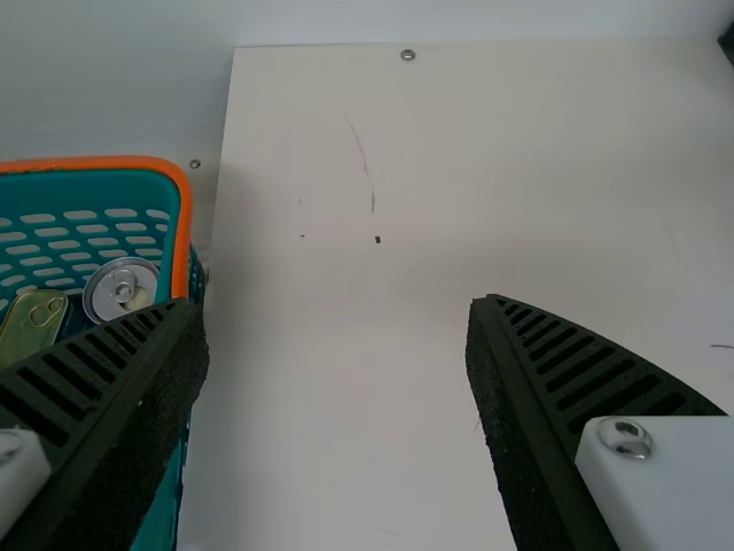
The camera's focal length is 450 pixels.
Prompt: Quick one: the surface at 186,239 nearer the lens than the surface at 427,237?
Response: Yes.

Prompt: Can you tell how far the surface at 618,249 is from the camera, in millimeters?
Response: 344 mm.

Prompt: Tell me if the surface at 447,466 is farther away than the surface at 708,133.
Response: No.

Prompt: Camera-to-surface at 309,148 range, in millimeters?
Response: 384 mm.

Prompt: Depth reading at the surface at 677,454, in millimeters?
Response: 61 mm.

